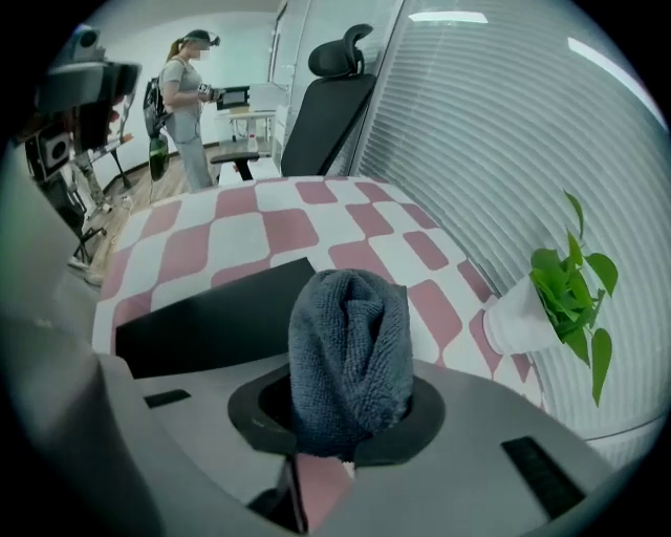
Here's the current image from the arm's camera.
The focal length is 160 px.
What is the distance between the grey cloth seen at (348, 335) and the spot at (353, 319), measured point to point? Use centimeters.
0.7 cm
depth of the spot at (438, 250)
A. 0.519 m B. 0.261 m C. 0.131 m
B
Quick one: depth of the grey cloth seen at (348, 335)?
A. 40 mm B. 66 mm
B
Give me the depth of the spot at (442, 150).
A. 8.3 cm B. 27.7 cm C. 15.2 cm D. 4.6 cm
B
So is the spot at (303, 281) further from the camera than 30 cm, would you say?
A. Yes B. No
B
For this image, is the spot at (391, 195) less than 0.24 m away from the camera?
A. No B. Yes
A
